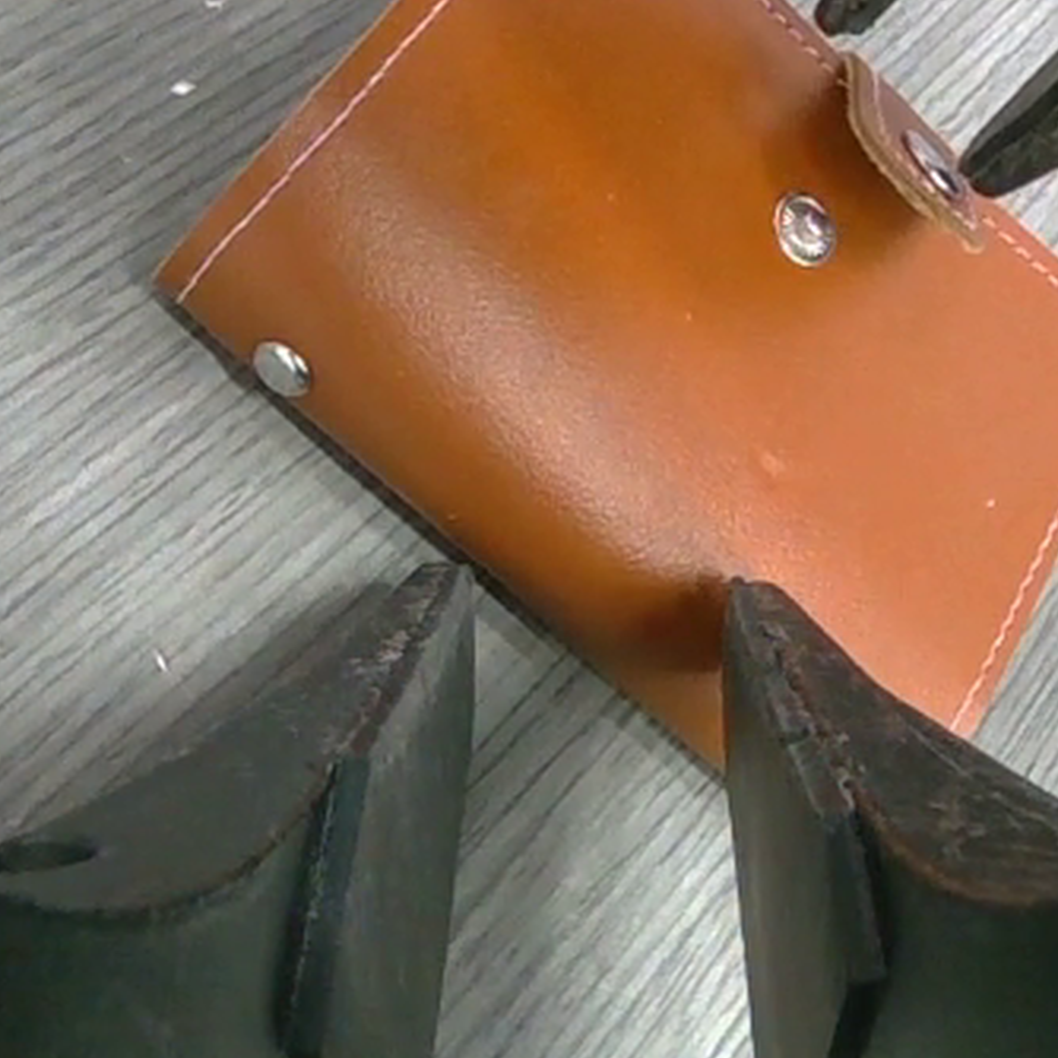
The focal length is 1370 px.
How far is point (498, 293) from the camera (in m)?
0.14
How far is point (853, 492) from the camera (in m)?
0.16
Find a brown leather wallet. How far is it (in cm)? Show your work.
Pixel: (609, 261)
Edges: (368, 36), (1021, 626)
Size in pixels = sqrt((1021 - 368)^2 + (626 - 36)^2) = 880 px
Real size ≈ 10.3 cm
Distance from the camera = focal length * real size / size in pixels = 1370 * 10.3 / 880 = 16.0 cm
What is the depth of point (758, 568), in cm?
15.5
